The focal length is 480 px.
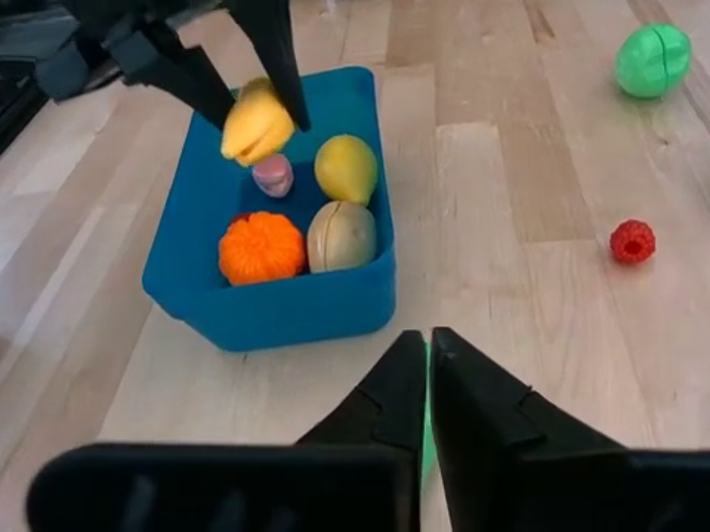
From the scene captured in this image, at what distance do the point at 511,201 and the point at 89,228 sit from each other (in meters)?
0.321

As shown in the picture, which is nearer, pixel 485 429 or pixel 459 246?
pixel 485 429

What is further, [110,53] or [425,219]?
[425,219]

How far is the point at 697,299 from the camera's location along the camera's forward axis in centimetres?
24.6

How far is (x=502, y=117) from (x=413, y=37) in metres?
0.170

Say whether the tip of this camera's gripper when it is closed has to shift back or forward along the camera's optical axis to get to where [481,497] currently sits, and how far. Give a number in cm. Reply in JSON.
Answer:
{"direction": "back", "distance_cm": 5.0}

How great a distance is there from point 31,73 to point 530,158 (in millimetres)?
554

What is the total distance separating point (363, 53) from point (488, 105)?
0.536 feet

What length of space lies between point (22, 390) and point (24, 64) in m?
0.435

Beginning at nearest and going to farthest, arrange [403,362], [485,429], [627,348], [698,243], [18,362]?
[485,429] → [403,362] → [627,348] → [698,243] → [18,362]

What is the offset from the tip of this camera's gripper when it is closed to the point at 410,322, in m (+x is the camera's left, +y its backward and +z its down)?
(-0.018, -0.161, 0.012)

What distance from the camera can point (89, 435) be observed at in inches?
10.33

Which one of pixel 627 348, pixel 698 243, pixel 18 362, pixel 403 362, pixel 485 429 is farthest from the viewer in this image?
pixel 18 362

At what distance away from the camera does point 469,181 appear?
0.337 metres

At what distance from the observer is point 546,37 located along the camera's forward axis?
0.445 meters

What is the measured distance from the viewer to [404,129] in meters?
0.390

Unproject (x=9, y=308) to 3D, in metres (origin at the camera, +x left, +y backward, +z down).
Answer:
(0.242, -0.340, 0.030)

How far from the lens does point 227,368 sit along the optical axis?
27.5 centimetres

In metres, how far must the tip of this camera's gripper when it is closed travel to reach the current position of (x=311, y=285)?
0.120

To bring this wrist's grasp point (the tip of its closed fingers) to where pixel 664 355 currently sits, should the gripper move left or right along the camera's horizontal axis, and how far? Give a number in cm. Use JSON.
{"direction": "right", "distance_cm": 14.0}

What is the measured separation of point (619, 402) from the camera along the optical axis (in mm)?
220

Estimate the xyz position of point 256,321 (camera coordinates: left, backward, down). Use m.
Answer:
(0.050, -0.248, 0.029)

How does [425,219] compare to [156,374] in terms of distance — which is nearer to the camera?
[156,374]

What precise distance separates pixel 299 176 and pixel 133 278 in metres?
0.139

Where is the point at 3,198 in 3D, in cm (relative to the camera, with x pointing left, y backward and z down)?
(31.2, -43.3, -6.0)

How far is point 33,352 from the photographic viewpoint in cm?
30.9

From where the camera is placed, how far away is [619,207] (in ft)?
0.972
